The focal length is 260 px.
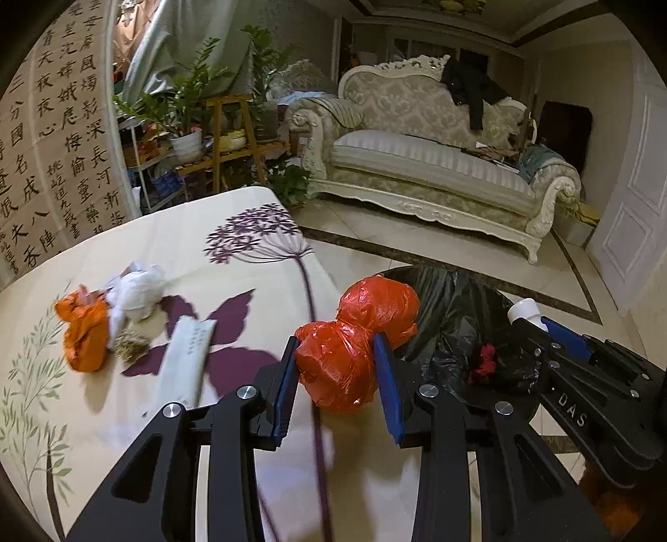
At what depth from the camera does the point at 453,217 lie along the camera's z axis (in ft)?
4.573

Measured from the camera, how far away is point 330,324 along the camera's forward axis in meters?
0.117

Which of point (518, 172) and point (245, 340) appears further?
point (518, 172)

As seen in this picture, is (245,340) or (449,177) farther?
(449,177)

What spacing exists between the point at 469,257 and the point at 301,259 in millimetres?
1363

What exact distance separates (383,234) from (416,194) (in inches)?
12.58

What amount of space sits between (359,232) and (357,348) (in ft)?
4.494

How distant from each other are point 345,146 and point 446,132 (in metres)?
0.878

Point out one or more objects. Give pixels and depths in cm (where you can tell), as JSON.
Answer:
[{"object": "white flat wrapper", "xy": [184, 359], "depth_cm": 14.8}, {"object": "white crumpled wad", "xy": [140, 287], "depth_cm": 16.3}, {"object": "floral tablecloth", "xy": [234, 241], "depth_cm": 26.0}, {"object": "red plastic bag wad", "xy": [354, 346], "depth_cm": 11.0}, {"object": "orange bag", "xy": [86, 329]}]

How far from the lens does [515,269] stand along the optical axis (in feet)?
4.213

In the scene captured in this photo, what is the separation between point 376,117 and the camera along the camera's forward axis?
1678 millimetres

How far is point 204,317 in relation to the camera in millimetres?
186

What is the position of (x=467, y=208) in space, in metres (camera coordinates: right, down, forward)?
(0.773, -0.424, 1.330)

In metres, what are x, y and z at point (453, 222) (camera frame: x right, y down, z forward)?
(0.708, -0.352, 1.413)

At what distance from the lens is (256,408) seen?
0.070 m

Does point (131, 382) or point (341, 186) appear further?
point (341, 186)

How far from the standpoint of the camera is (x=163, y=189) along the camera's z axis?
1095 millimetres

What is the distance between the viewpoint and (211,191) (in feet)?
3.838
